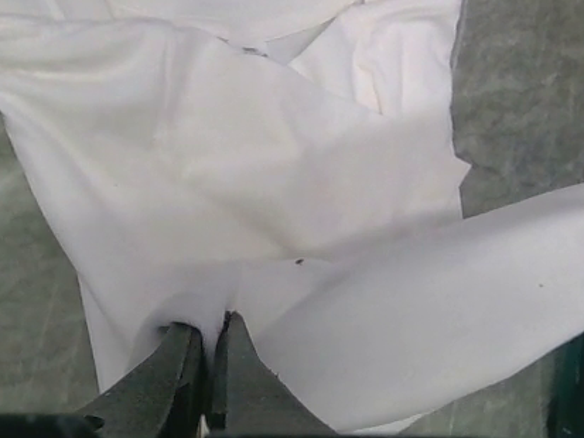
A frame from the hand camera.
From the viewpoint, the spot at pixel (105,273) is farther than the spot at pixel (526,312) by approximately 5.6 centimetres.
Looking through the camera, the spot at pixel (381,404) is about 15.2 centimetres away.
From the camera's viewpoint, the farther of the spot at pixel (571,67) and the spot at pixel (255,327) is the spot at pixel (571,67).
